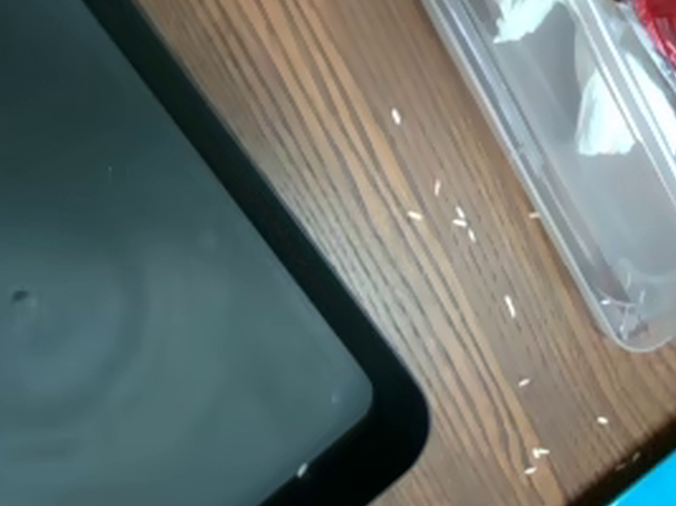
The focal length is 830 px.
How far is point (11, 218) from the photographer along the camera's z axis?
30.2cm

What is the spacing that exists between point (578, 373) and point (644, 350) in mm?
37

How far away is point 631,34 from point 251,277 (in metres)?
0.184

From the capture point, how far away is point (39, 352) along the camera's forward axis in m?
0.310

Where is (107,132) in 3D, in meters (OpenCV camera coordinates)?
(-0.081, -0.042, 0.307)

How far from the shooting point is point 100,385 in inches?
12.50

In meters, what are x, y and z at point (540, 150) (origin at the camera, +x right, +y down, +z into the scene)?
(0.088, -0.044, 0.354)

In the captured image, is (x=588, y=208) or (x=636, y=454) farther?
(x=636, y=454)

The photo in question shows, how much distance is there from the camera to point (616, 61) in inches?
9.77

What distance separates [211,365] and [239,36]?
0.413ft

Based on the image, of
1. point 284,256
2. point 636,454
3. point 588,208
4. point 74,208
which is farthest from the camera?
point 636,454

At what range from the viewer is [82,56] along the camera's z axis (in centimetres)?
30.2

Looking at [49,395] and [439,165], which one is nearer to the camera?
[49,395]

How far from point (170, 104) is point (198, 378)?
4.10 inches

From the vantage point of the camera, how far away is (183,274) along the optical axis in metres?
0.320

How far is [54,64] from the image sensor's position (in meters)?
0.300

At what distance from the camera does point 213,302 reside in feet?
1.066

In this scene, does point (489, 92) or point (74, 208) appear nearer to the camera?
point (74, 208)

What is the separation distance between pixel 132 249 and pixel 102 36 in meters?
0.075

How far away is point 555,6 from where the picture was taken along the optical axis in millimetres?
339

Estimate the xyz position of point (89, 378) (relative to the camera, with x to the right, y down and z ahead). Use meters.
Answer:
(-0.092, 0.048, 0.316)

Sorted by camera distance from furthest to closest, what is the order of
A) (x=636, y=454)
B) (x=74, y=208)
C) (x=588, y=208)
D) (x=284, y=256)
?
(x=636, y=454)
(x=588, y=208)
(x=284, y=256)
(x=74, y=208)

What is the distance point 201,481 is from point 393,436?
8.2 cm
